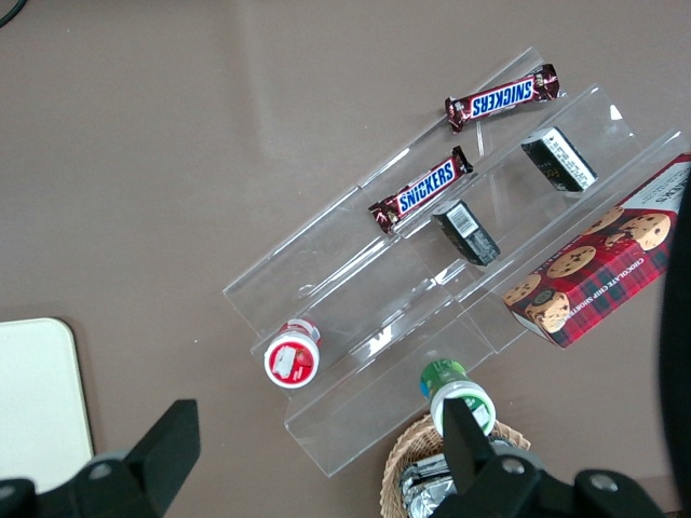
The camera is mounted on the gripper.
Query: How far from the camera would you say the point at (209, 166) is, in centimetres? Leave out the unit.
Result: 56.8
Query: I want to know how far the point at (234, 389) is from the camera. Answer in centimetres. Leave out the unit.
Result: 59.8
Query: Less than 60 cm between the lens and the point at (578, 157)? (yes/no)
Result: Yes.
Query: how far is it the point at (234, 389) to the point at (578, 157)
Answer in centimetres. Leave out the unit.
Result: 50.8
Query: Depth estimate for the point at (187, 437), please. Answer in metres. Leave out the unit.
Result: 0.129
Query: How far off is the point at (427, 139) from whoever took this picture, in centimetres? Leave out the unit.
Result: 56.9
